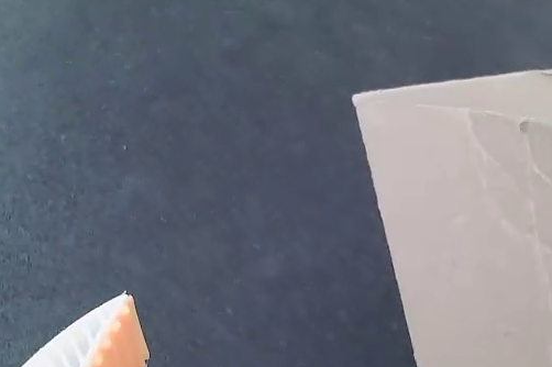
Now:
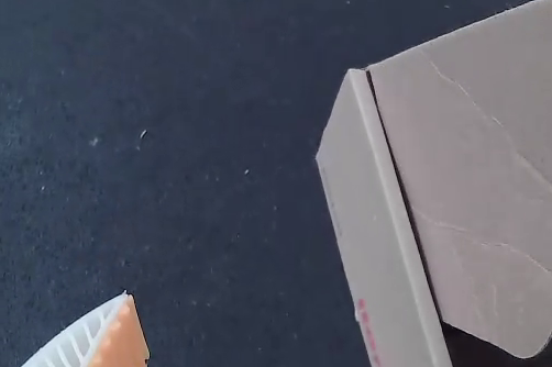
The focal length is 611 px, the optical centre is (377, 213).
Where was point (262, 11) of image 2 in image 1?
[307, 300]
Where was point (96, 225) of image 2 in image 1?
out of view
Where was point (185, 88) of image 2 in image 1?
out of view
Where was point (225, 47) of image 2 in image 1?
[269, 351]
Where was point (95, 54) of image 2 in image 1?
hidden
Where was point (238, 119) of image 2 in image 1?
out of view
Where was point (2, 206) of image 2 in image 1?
out of view
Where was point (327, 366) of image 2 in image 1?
out of view
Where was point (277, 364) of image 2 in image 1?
out of view
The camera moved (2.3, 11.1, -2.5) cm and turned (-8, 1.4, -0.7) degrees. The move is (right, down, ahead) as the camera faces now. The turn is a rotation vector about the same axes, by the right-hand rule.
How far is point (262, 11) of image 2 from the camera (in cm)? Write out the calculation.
Match in image 1: (307, 300)
Lens distortion: too large to triangulate
Depth by eye ≈ 31.2 cm
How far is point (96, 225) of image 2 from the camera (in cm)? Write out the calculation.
Match in image 1: out of view, so can't triangulate
Depth by eye ≈ 25.8 cm
